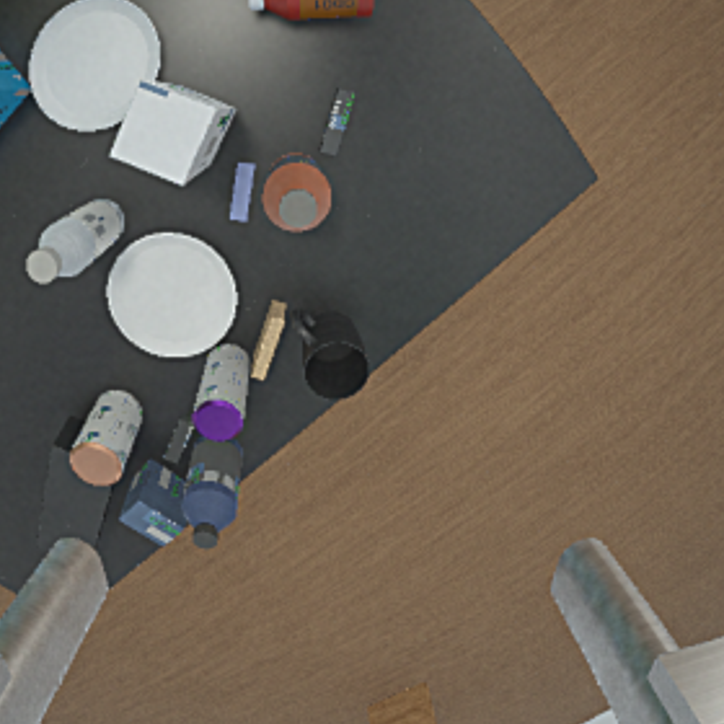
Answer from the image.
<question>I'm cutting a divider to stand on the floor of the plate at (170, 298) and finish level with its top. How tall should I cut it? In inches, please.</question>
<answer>0.4 inches</answer>
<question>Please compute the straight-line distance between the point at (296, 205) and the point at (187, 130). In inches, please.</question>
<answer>4.1 inches</answer>
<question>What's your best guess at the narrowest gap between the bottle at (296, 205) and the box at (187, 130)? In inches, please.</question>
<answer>2.4 inches</answer>
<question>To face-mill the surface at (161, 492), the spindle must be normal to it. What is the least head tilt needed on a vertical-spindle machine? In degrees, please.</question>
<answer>90 deg</answer>
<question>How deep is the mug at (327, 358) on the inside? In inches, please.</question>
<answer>3.3 inches</answer>
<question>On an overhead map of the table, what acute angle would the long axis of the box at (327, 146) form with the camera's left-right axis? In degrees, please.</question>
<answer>73 deg</answer>
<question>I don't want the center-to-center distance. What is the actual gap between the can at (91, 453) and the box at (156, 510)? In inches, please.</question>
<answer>2.2 inches</answer>
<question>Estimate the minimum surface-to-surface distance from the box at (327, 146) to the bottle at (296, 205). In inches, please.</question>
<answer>0.4 inches</answer>
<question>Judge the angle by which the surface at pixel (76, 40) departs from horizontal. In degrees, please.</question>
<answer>0 deg</answer>
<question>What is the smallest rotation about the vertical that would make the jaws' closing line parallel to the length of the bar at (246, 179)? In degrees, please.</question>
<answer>79 deg</answer>
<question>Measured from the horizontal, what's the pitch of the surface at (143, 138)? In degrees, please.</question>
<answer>0 deg</answer>
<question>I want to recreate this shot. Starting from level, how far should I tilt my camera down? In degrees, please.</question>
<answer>61 deg</answer>
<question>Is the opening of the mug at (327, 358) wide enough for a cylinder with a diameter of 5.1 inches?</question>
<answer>nope</answer>
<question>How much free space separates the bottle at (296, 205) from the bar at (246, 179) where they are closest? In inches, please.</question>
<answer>0.6 inches</answer>
